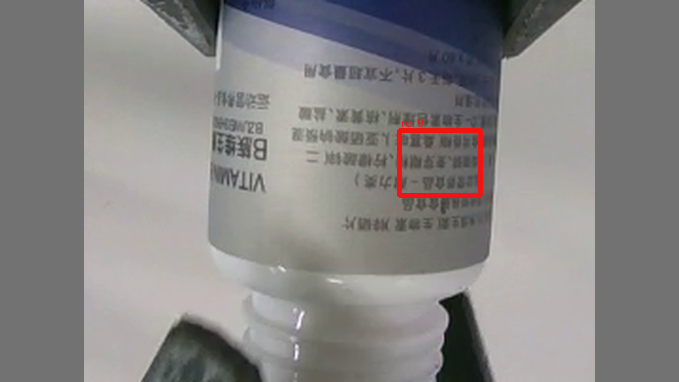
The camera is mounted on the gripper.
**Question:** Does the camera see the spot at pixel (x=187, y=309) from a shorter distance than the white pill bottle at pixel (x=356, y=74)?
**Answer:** No

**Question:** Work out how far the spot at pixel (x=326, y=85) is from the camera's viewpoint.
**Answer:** The camera is separated from the spot at pixel (x=326, y=85) by 10.9 cm.

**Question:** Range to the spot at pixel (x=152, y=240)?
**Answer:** The z-distance from the camera to the spot at pixel (x=152, y=240) is 50.6 cm.

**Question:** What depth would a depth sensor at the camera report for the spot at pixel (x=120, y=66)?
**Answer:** Along the camera's viewing axis, the spot at pixel (x=120, y=66) is 44.0 cm out.

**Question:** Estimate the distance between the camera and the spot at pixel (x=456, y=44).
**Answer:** From where the picture was taken, the spot at pixel (x=456, y=44) is about 11.2 cm away.

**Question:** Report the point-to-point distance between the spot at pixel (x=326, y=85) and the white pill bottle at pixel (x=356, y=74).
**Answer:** The direct distance between the spot at pixel (x=326, y=85) and the white pill bottle at pixel (x=356, y=74) works out to 0.5 cm.

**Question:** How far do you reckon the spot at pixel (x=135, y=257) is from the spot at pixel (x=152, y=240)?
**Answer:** The 3D distance between the spot at pixel (x=135, y=257) and the spot at pixel (x=152, y=240) comes to 1.8 cm.

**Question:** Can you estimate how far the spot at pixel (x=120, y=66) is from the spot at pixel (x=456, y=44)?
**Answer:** From the spot at pixel (x=456, y=44) to the spot at pixel (x=120, y=66) it is 36.5 cm.

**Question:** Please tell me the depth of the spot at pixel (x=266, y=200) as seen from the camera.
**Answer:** In this image, the depth of the spot at pixel (x=266, y=200) is roughly 11.5 cm.

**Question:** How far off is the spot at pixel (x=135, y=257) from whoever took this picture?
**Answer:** From the look of it, the spot at pixel (x=135, y=257) is 51.1 cm from the camera.

